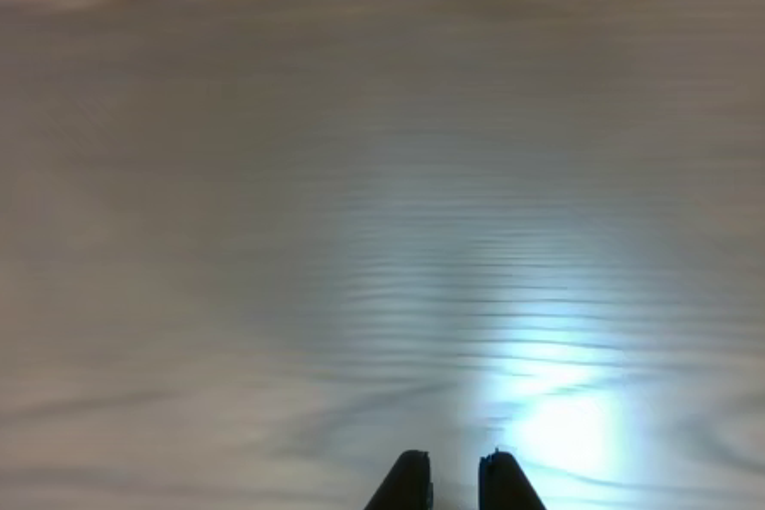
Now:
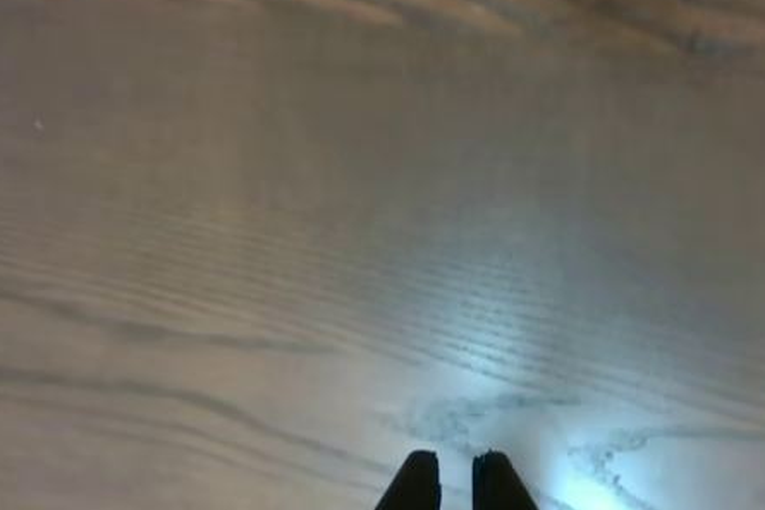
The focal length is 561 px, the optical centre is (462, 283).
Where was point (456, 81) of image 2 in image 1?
[211, 68]
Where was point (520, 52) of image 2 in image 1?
[273, 19]
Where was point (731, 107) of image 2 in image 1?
[529, 40]
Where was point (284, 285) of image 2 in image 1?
[100, 335]
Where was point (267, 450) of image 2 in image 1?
[147, 501]
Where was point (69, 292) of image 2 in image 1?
out of view
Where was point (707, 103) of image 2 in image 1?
[502, 41]
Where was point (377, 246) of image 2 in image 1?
[186, 272]
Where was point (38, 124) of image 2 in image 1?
out of view
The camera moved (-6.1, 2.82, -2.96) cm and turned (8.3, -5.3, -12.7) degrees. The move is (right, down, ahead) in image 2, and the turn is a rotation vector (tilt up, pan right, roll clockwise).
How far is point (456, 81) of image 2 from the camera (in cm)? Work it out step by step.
Match in image 1: (211, 68)
Lens distortion: small
Corrected for the turn = (211, 68) rotated by (-8.3, 5.3, 12.7) degrees = (321, 122)
Parallax in x = 321 - 456 = -135 px
Pixels from centre = 321 - 462 = -141 px
Depth = (focal length * move right - pixels from centre * move ahead) / parallax = (561 * (-6.1) - (-141) * (-2.96)) / (-135) = (-3422.1 - 417.36) / (-135) = -3839.46 / (-135) = 28.4 cm
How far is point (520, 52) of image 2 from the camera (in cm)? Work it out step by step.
Match in image 1: (273, 19)
Lens distortion: small
Corrected for the turn = (273, 19) rotated by (-8.3, 5.3, 12.7) degrees = (387, 90)
Parallax in x = 387 - 520 = -133 px
Pixels from centre = 387 - 462 = -75 px
Depth = (focal length * move right - pixels from centre * move ahead) / parallax = (561 * (-6.1) - (-75) * (-2.96)) / (-133) = (-3422.1 - 222) / (-133) = -3644.1 / (-133) = 27.4 cm
